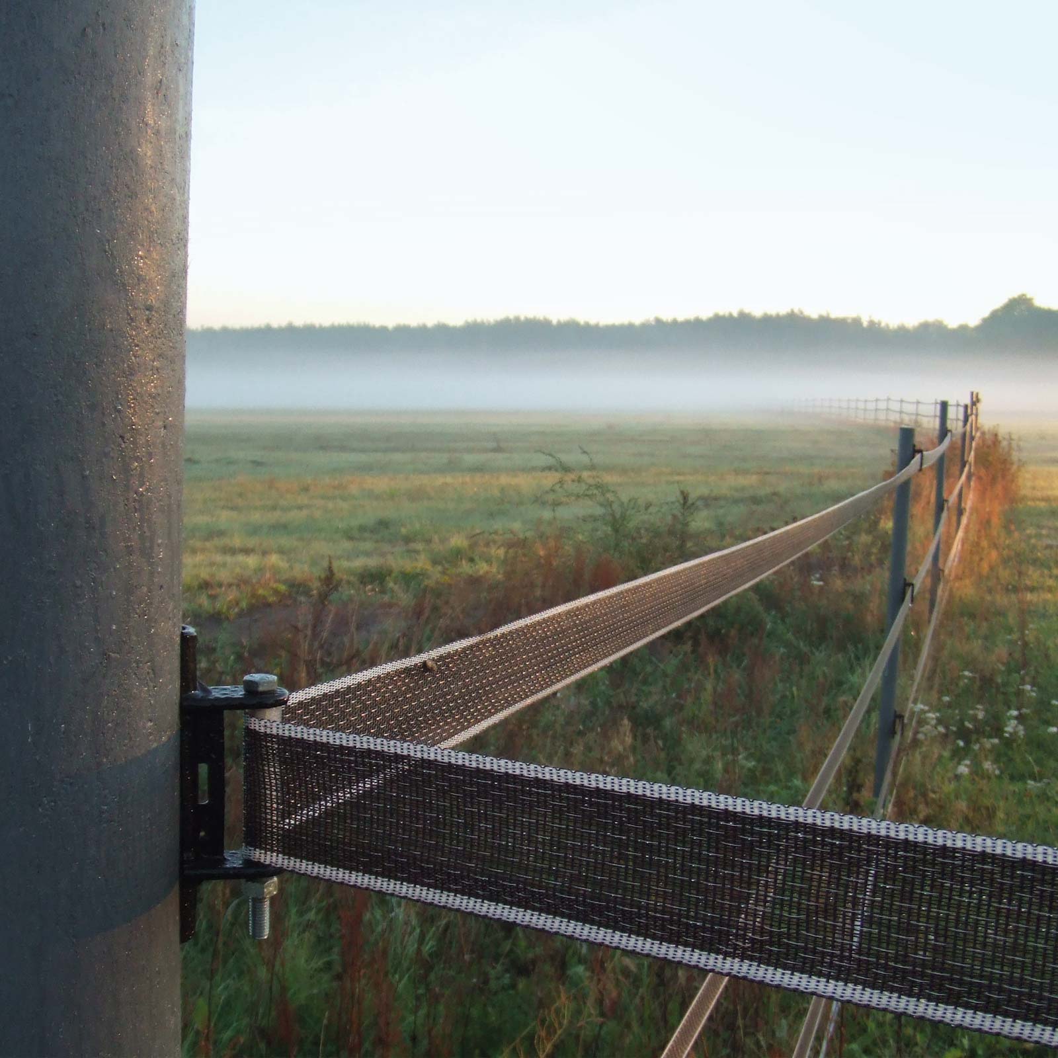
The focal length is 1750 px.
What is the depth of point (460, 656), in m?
0.443
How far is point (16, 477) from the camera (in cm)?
33.4
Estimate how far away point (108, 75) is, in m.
0.339
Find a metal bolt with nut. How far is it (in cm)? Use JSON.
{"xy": [262, 886], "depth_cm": 39.6}
